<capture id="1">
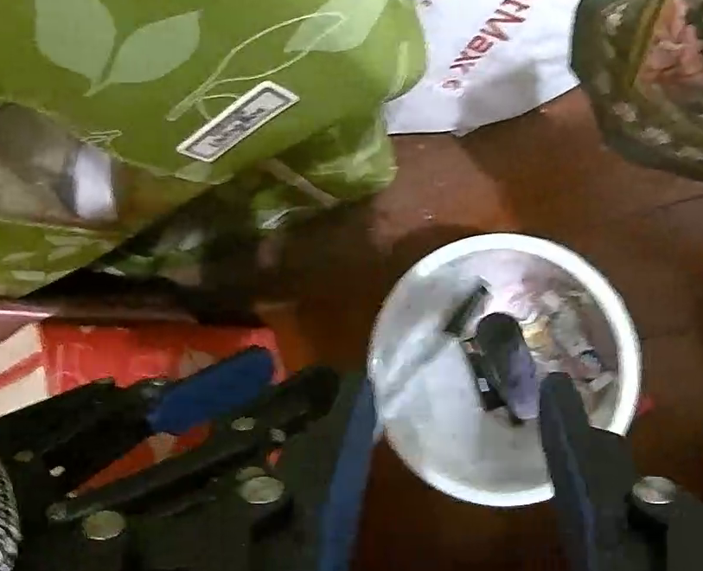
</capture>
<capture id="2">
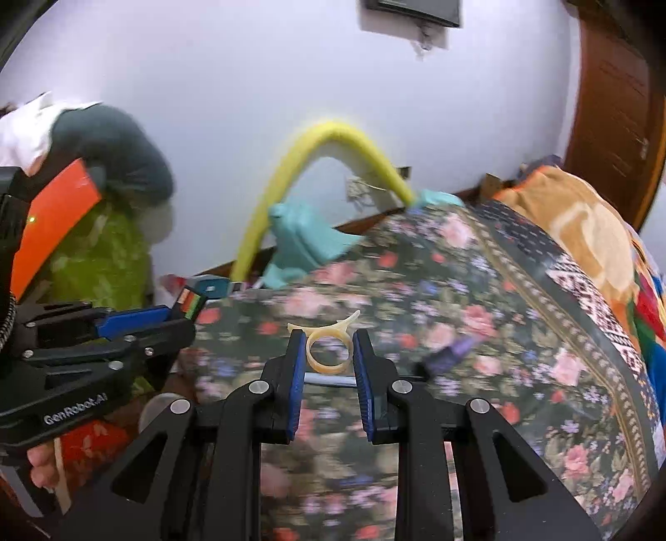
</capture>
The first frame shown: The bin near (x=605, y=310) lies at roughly 30.4 cm from the camera.
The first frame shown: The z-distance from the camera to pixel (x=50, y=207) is 28.9 cm.
